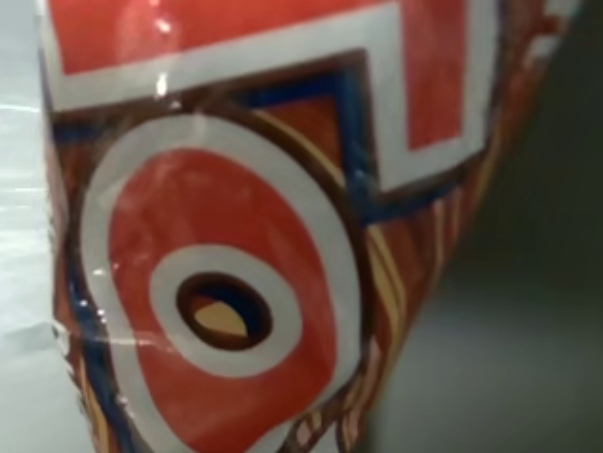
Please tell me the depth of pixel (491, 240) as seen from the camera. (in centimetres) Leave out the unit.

11.9

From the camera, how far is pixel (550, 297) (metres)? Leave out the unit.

0.125

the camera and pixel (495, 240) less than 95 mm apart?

No

